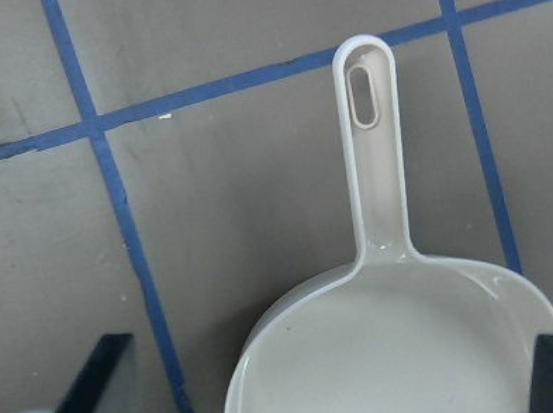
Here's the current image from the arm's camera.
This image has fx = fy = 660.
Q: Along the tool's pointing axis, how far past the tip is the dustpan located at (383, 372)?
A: Approx. 25.8 centimeters.
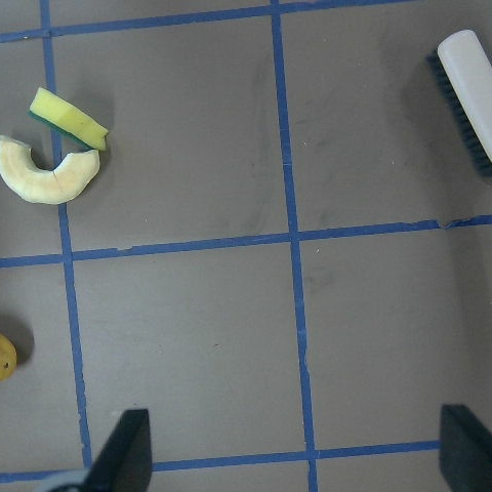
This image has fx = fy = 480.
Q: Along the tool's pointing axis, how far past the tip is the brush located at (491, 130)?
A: Approx. 30.3 centimeters.
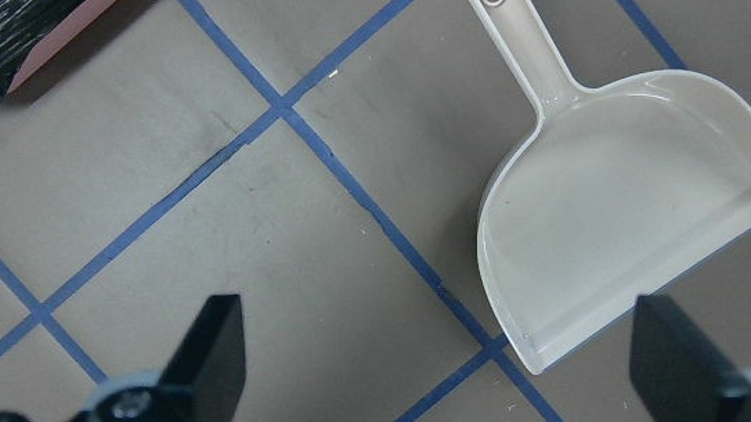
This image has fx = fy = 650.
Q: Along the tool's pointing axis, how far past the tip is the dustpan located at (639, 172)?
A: Approx. 31.3 centimeters.
